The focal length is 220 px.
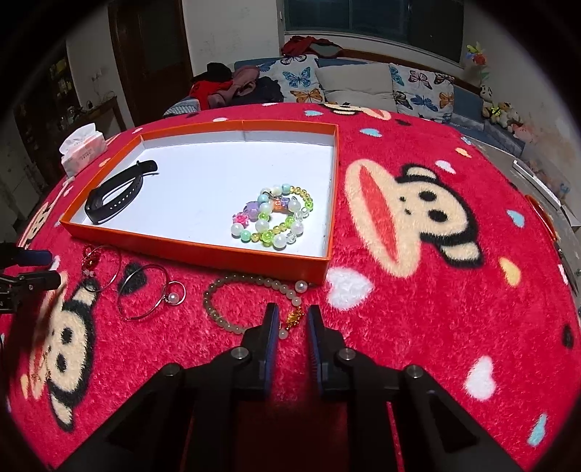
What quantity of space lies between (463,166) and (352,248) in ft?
0.794

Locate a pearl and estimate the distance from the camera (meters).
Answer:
[173, 297], 0.134 meters

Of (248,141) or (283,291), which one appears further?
(248,141)

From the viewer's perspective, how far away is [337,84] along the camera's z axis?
1.281 m

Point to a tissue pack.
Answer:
(84,149)

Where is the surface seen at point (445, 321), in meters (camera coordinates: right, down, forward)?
(0.103, 0.047, 0.117)

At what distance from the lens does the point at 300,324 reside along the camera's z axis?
0.127m

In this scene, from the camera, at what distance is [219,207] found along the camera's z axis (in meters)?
0.186

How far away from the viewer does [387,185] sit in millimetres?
202

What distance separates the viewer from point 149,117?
5.704 ft

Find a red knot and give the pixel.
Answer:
[91, 261]

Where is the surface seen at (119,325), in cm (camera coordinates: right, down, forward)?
(-12.5, 5.4, 12.0)

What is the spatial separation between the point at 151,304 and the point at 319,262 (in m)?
0.120

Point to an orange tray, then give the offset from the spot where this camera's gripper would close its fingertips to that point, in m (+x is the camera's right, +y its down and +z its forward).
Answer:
(203,252), offset (-0.055, -0.035, 0.002)

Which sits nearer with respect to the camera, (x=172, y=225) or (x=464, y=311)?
(x=464, y=311)

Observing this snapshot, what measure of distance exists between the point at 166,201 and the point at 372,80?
1755mm

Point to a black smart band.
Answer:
[116,192]

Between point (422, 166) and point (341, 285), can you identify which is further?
point (422, 166)

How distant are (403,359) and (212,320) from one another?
0.387 feet

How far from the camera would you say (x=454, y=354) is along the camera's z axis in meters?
0.101

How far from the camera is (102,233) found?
14.4 centimetres

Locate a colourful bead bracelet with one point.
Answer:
[276, 216]

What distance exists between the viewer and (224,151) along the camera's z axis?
248 mm
